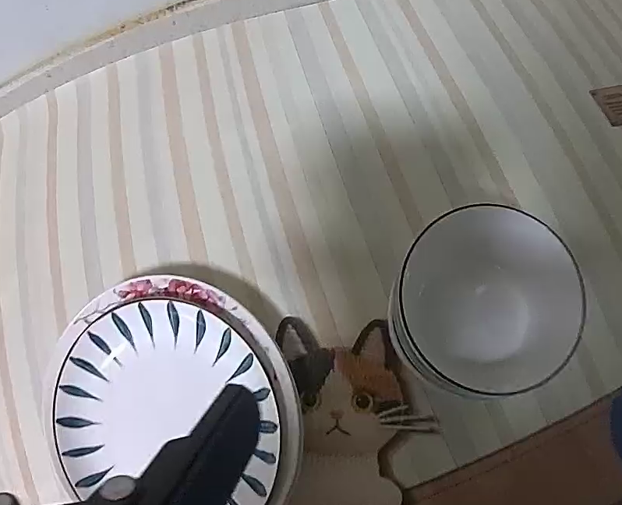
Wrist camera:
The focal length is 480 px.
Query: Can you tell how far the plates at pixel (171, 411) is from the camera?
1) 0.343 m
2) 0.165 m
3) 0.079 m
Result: 1
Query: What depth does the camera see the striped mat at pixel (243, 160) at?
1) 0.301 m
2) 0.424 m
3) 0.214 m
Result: 2
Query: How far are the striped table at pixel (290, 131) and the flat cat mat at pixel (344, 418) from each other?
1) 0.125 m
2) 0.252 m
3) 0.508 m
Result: 2
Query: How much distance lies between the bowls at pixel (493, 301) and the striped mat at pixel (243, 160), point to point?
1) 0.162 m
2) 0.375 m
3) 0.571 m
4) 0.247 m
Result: 4
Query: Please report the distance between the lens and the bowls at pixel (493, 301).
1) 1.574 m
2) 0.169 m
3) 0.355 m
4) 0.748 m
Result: 3
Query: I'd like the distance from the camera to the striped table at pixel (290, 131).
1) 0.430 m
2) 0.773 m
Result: 1
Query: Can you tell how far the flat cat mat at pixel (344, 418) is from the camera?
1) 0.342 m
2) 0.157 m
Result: 1
